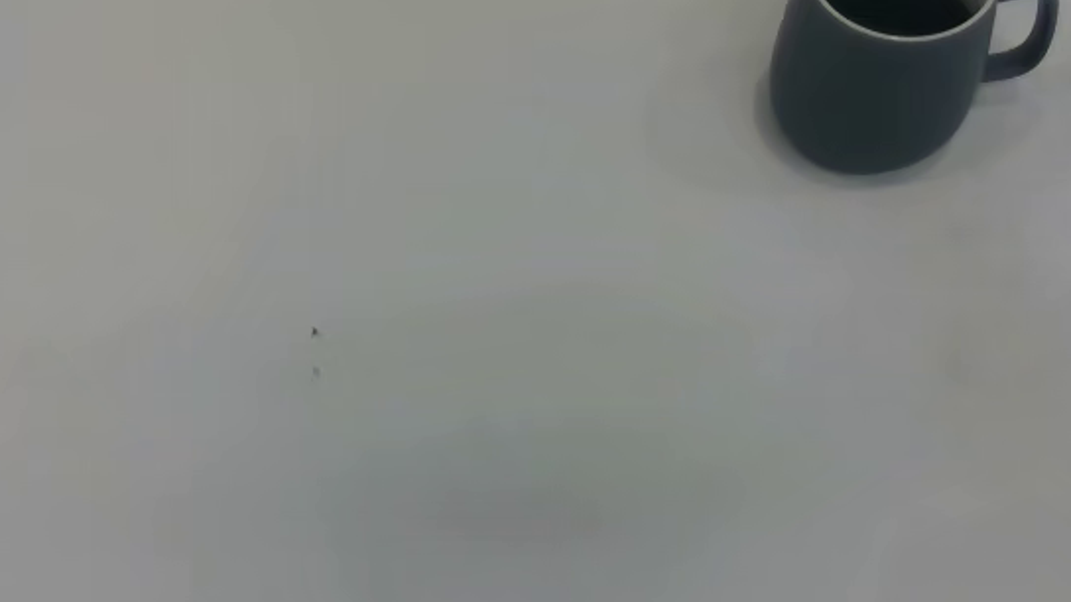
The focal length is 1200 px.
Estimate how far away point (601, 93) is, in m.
0.617
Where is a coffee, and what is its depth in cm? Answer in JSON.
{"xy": [888, 0], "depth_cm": 55.9}
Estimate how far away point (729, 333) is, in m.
0.552
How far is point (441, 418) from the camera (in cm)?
54.4
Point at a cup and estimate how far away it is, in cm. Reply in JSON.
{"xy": [882, 60], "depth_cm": 50.8}
